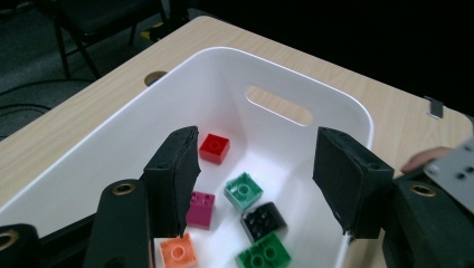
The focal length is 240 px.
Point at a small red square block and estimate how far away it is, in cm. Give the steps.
Position in the image: (216, 144)
Endpoints: (202, 144), (226, 152)
Size in pixels = √((226 - 202)² + (152 - 144)²) = 25 px
True size ≈ 3.4 cm
Depth = focal length · true size / size in pixels = 240 · 3.4 / 25 = 32.6 cm
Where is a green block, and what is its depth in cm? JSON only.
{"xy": [267, 255], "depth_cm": 24.9}
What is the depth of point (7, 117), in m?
1.144
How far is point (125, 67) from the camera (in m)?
0.451
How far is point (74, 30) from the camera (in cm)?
92.2
